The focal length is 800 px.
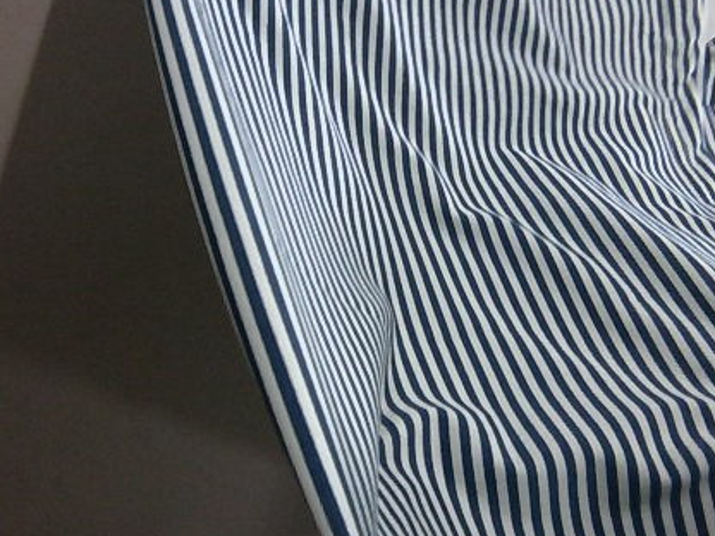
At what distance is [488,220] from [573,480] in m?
0.127

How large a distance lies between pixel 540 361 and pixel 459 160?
0.105 meters

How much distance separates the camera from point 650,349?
35.4cm

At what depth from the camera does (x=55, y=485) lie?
332mm

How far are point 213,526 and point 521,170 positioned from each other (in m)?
0.226

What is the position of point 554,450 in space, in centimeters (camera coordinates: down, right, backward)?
(7.2, 7.8, -32.5)

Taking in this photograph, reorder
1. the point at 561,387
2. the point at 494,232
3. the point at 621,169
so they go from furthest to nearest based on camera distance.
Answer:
the point at 621,169 → the point at 494,232 → the point at 561,387

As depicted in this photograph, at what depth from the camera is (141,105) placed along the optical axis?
1.146 ft

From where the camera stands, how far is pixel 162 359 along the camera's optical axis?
35.1 centimetres

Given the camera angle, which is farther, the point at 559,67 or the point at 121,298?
the point at 559,67

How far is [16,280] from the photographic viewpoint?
1.072ft

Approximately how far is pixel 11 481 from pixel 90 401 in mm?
44

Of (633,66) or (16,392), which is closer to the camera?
(16,392)

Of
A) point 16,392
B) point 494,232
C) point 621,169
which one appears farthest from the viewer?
point 621,169

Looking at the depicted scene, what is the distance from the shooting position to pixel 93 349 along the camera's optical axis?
33.9cm

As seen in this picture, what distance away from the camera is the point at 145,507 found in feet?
1.139

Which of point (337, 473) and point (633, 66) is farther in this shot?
point (633, 66)

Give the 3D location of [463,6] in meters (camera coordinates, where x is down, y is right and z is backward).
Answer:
(-0.137, 0.055, -0.417)

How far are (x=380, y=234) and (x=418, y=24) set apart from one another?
114 mm

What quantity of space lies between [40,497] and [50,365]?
0.054m

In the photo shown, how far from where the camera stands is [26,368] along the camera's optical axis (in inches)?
12.91

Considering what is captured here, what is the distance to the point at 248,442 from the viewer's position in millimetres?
366

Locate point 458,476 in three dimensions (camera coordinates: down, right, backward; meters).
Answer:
(0.081, 0.039, -0.319)
